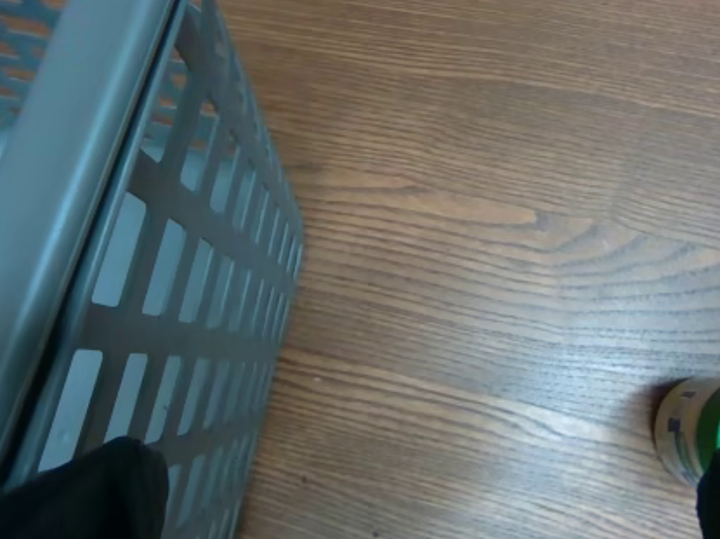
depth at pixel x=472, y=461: 13.2 inches
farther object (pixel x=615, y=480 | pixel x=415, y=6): Pixel x=415, y=6
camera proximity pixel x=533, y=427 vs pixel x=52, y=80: Pixel x=52, y=80
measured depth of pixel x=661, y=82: 14.3 inches
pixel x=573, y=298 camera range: 13.5 inches
